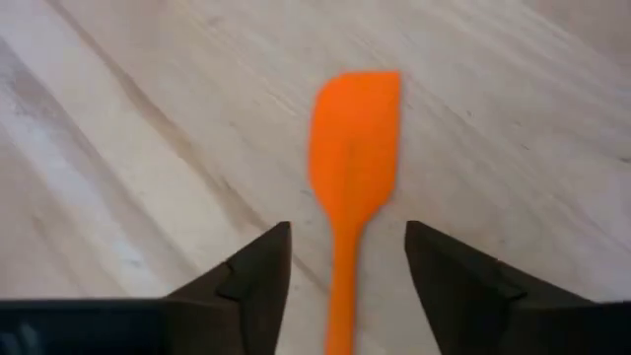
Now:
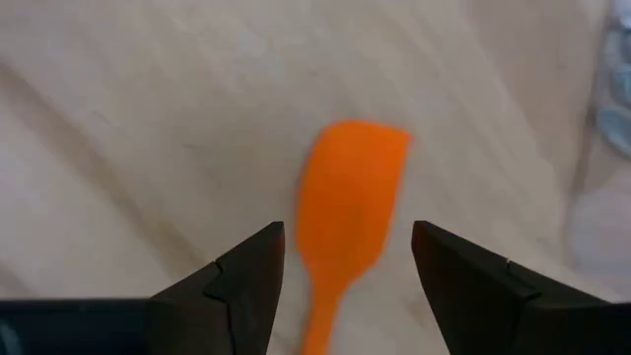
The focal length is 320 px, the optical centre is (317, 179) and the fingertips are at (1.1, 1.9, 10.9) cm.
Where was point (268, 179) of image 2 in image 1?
[286, 137]
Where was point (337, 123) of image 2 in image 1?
[331, 79]
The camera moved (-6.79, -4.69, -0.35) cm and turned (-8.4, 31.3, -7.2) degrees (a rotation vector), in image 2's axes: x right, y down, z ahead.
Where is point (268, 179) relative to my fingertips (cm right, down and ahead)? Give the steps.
Same point in image 1: (286, 137)
Lens distortion: small
Corrected for the turn = (286, 137) rotated by (8.4, -31.3, 7.2) degrees = (84, 52)
Shift in x = 84 - 268 = -184 px
Pixels from centre = 84 - 317 = -233 px
Depth = (focal length * move right - pixels from centre * move ahead) / shift = (320 * (-6.79) - (-233) * (-0.35)) / (-184) = (-2172.8 - 81.55) / (-184) = -2254.35 / (-184) = 12.3 cm
Right of the camera = (x - centre x) * depth / focal length = (268 - 317) * 12.3 / 320 = -1.9 cm
Down from the camera = (y - centre y) * depth / focal length = (179 - 179) * 12.3 / 320 = 0.0 cm
Offset = (right, down, depth) - fingertips = (-1.9, 0.0, 12.3) - (1.1, 1.9, 10.9) = (-3.0, -1.9, 1.4) cm
Between the fingers? no
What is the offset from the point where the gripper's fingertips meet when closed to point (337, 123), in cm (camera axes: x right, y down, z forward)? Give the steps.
Same point in image 1: (331, 79)
Lens distortion: small
Corrected for the turn = (331, 79) rotated by (8.4, -31.3, 7.2) degrees = (156, -3)
Shift in x = 156 - 337 = -181 px
Pixels from centre = 156 - 317 = -161 px
Depth = (focal length * move right - pixels from centre * move ahead) / shift = (320 * (-6.79) - (-161) * (-0.35)) / (-181) = (-2172.8 - 56.35) / (-181) = -2229.15 / (-181) = 12.3 cm
Right of the camera = (x - centre x) * depth / focal length = (337 - 317) * 12.3 / 320 = 0.8 cm
Down from the camera = (y - centre y) * depth / focal length = (123 - 179) * 12.3 / 320 = -2.2 cm
Offset = (right, down, depth) - fingertips = (0.8, -2.2, 12.3) - (1.1, 1.9, 10.9) = (-0.3, -4.1, 1.4) cm
Between the fingers? no
